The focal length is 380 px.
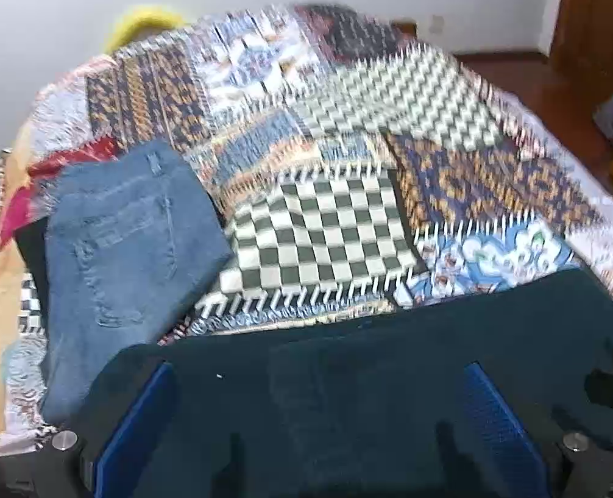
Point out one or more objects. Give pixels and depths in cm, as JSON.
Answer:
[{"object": "patchwork bed", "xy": [330, 227], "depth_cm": 30.8}]

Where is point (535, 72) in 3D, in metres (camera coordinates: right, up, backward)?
(1.275, 1.009, -1.660)

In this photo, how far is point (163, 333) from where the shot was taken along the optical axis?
0.916ft

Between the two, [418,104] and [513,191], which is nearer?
[513,191]

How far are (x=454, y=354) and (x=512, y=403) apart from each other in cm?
12.4

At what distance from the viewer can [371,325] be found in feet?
0.715

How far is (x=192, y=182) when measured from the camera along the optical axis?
0.367 m

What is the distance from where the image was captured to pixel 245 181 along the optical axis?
357 millimetres

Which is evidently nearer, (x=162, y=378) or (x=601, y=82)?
(x=162, y=378)

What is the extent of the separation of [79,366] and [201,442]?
0.189m

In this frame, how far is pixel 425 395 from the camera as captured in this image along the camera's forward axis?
182 millimetres

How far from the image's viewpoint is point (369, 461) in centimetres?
15.9

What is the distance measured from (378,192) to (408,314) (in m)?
0.139

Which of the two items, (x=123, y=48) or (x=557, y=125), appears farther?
(x=557, y=125)

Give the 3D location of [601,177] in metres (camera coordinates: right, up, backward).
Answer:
(1.148, 0.294, -1.117)

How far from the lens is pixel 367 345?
8.14 inches

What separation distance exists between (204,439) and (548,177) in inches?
18.55

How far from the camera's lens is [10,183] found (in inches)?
19.71
